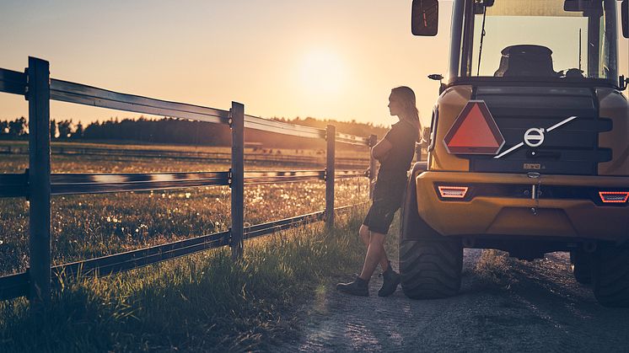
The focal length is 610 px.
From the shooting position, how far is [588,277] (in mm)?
6297

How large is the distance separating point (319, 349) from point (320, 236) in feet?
12.5

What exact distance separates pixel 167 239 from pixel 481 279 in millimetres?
4120

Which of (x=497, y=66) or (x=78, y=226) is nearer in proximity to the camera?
(x=497, y=66)

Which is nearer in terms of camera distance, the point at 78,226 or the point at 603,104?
the point at 603,104

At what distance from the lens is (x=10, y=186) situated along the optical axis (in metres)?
3.75

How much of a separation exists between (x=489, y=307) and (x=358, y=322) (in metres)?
1.14

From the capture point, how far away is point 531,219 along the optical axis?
4.76 m

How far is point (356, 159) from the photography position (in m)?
53.8

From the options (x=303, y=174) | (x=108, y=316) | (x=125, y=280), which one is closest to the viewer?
(x=108, y=316)

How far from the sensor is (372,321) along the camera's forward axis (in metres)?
4.73

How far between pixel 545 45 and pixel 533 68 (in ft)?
0.92

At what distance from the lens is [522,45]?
5691 millimetres

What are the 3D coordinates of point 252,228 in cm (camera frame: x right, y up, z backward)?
(-67, -56, -662)

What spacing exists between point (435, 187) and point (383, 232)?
2.95ft

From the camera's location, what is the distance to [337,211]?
977 centimetres

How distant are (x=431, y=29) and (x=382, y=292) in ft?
7.89

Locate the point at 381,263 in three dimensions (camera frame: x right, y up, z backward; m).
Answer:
(0.64, -0.82, -5.82)

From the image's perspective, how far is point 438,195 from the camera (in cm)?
488

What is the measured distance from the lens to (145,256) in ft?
16.0

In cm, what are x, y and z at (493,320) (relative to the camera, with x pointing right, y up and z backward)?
(135, -108, -461)

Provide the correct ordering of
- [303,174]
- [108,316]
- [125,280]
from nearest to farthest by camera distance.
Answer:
[108,316] → [125,280] → [303,174]

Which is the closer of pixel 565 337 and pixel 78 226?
pixel 565 337
